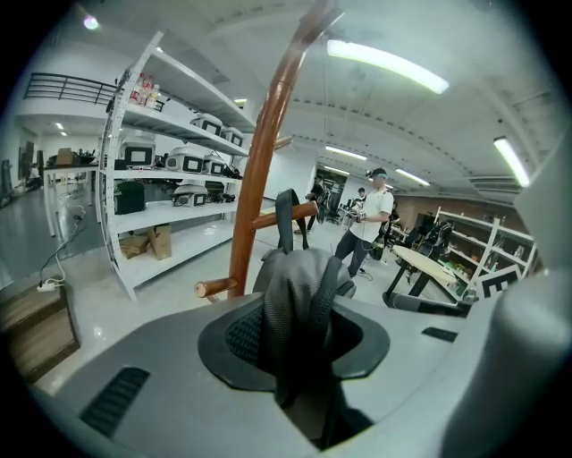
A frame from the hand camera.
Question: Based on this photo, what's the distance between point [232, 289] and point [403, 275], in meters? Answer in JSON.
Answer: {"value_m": 3.696}

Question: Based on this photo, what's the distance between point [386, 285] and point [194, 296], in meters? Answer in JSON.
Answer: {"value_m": 2.787}

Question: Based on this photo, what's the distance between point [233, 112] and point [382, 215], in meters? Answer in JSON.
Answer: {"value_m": 2.136}

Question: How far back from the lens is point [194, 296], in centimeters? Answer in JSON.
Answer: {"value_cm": 101.1}

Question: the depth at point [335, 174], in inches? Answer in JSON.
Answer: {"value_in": 215.7}

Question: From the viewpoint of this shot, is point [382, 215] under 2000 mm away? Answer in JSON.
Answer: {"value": true}

